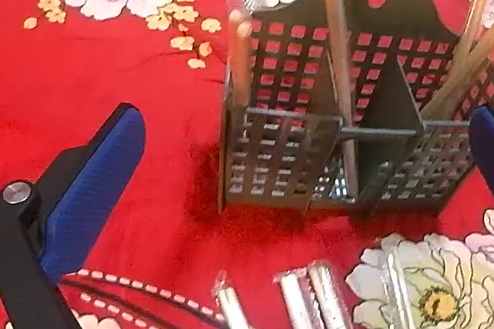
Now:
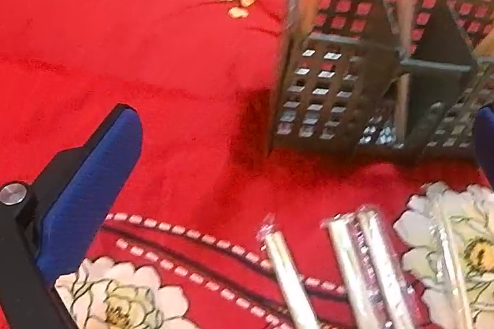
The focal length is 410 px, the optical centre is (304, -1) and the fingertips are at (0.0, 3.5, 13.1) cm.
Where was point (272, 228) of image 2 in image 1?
[224, 283]
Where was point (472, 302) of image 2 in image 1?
out of view
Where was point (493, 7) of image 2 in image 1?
[447, 59]
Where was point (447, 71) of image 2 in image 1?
[391, 136]
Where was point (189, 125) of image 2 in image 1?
[146, 182]
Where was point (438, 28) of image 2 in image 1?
[388, 85]
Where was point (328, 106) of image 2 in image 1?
[274, 169]
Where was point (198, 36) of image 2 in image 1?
[156, 89]
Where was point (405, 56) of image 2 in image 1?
[346, 124]
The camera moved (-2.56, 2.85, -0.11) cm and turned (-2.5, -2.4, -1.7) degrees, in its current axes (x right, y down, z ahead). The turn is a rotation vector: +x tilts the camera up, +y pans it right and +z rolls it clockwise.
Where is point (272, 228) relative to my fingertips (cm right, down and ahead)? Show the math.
In image 1: (224, 283)
Lens distortion: too large to triangulate
Depth by eye ≈ 21.2 cm
Right of the camera ≈ -1.9 cm
Down from the camera ≈ 13.4 cm
From the fingertips = (right, down, depth) - fingertips = (-1.9, 13.4, 21.2) - (0.0, 3.5, 13.1) = (-1.9, 9.9, 8.1) cm
Would the fingertips close on that exact spot? no
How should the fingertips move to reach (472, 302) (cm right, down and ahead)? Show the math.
In image 1: out of view, so can't triangulate
Depth by eye ≈ 18.0 cm
Right of the camera ≈ 10.1 cm
Down from the camera ≈ 18.3 cm
From the fingertips = (right, down, depth) - fingertips = (10.1, 18.3, 18.0) - (0.0, 3.5, 13.1) = (10.1, 14.8, 4.9) cm
Would the fingertips close on that exact spot? no
